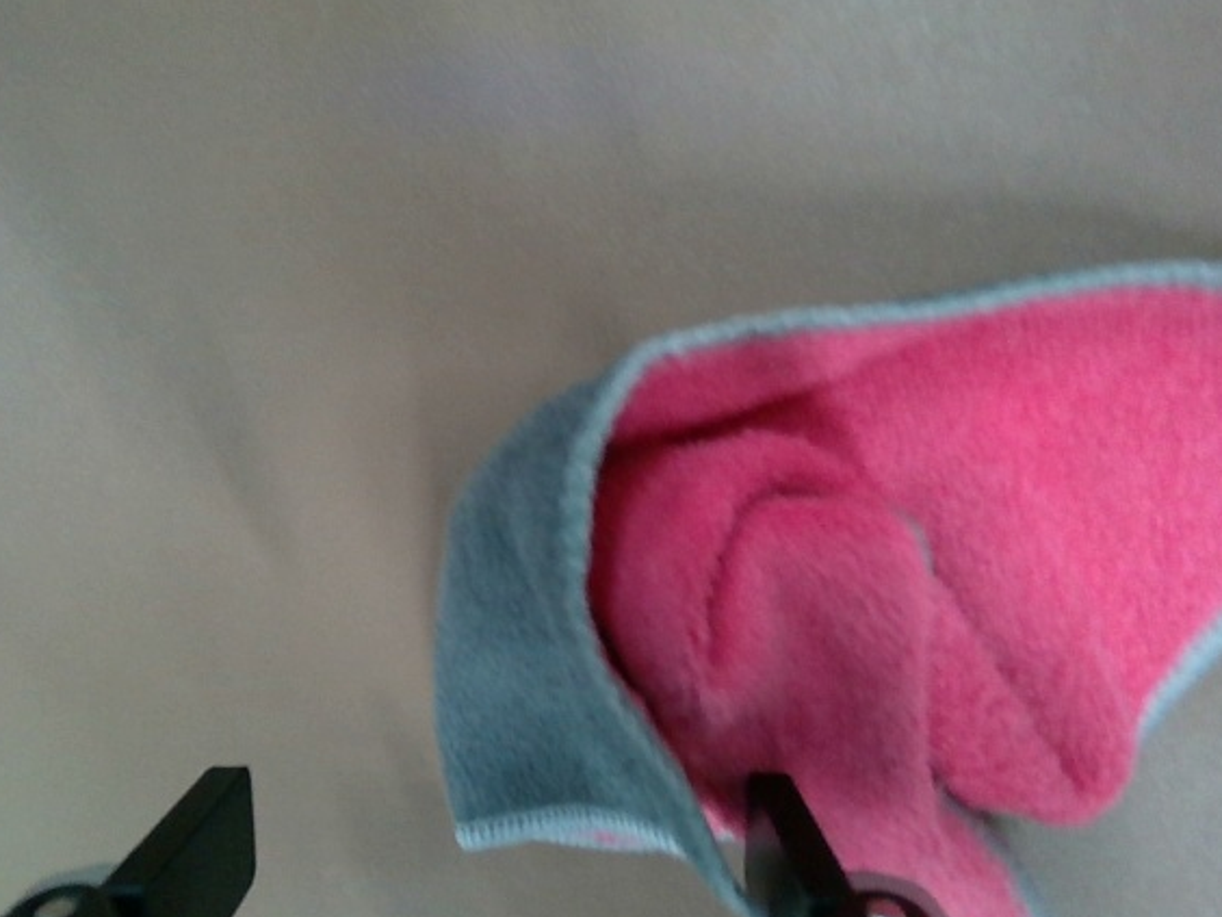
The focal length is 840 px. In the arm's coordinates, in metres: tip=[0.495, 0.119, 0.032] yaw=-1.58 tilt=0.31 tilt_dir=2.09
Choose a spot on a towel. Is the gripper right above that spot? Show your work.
Towel: at (908, 558)
Where the gripper would land: (518, 772)
Offset right in the picture ~ 0.070 m
Offset up in the picture ~ 0.052 m
Picture right, in the arm's axes = (cos(yaw), sin(yaw)) = (cos(-1.58), sin(-1.58)) = (-0.009, -1.000)
Picture up, in the arm's axes = (-sin(yaw), cos(yaw)) = (1.000, -0.009)
Move = offset right * picture right + offset up * picture up = 0.070 * (-0.009, -1.000) + 0.052 * (1.000, -0.009) = (0.051, -0.070) m
Goal = tip + move = (0.495, 0.119) + (0.051, -0.070) = (0.546, 0.049) m
Length of the move = sqrt(0.051**2 + (-0.070)**2) = 0.087 m
Lined up (within 0.02 m)? 0.087 >= 0.02, so no
